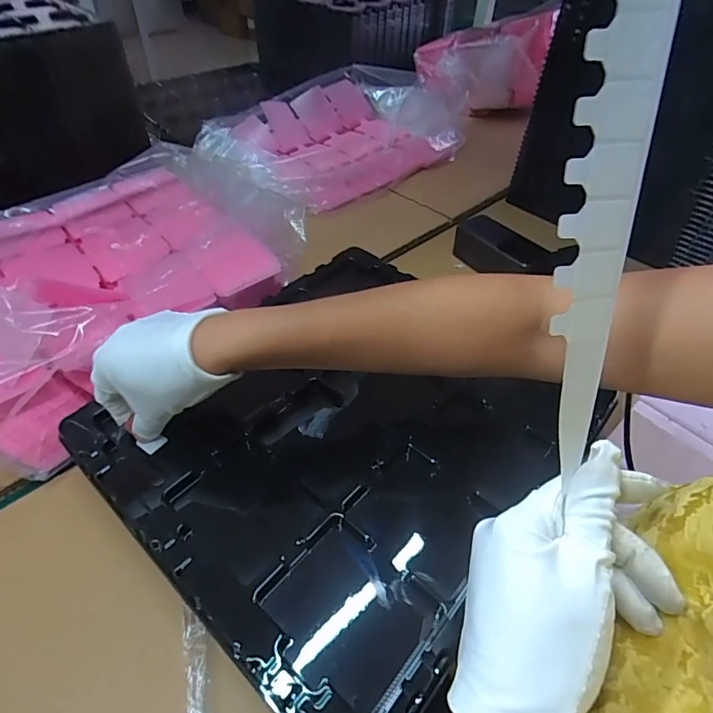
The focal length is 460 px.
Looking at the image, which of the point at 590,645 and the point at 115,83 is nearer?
the point at 590,645

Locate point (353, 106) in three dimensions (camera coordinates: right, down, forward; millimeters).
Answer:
(-7, -508, 936)

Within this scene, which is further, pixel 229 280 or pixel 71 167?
pixel 71 167

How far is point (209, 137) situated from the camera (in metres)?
0.802

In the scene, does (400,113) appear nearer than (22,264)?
No

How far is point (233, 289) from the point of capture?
0.497 m

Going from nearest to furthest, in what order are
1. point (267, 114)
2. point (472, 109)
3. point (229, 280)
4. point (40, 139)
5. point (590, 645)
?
1. point (590, 645)
2. point (229, 280)
3. point (40, 139)
4. point (267, 114)
5. point (472, 109)

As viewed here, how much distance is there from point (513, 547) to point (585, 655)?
0.157 ft

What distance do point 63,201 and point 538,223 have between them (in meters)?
0.704

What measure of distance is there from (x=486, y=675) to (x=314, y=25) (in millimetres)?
1302

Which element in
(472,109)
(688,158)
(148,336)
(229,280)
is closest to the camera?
(148,336)

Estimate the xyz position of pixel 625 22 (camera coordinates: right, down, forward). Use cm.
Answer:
(9.2, -11.5, 15.9)

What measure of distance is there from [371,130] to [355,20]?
30.3 cm

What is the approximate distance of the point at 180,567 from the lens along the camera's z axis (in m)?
0.310

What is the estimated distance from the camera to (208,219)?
1.828 ft

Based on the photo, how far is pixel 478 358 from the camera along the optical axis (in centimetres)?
33.4

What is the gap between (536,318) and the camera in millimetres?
314

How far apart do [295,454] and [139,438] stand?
0.491ft

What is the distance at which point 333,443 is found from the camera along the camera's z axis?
476 millimetres

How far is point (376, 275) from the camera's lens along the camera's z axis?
54.5 cm

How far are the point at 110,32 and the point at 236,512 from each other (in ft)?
2.306

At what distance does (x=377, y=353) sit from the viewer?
33.2 cm

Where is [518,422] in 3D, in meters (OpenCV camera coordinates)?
(0.154, 0.063, 0.441)
